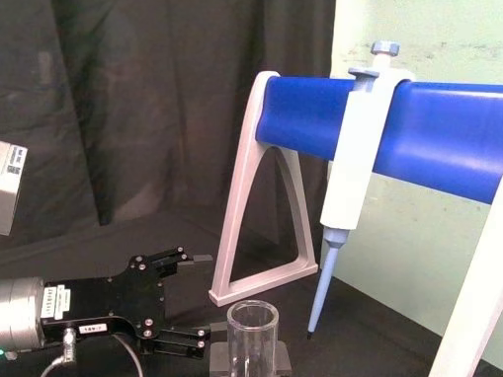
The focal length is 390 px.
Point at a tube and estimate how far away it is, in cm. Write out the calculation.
Location: (253, 318)
Endpoints: (230, 367), (274, 367)
Size in pixels = 274 - 230 = 44 px
Physical size ≈ 1.5 cm
Depth = focal length × physical size / size in pixels = 390 × 1.5 / 44 = 13.3 cm
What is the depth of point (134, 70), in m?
0.686
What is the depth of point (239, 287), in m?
0.529
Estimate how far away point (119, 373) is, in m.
0.403
